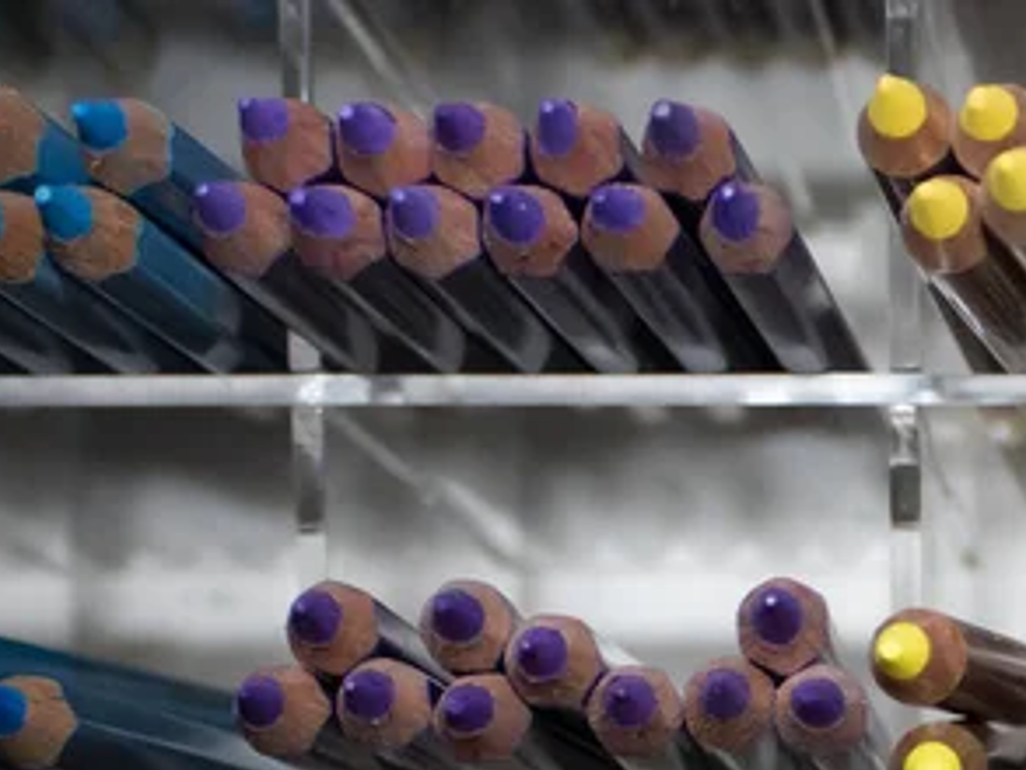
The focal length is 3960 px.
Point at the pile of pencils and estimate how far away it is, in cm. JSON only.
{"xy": [558, 705], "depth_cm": 31.8}
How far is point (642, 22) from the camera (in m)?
0.372
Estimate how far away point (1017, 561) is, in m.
0.373
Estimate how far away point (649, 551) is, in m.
0.378
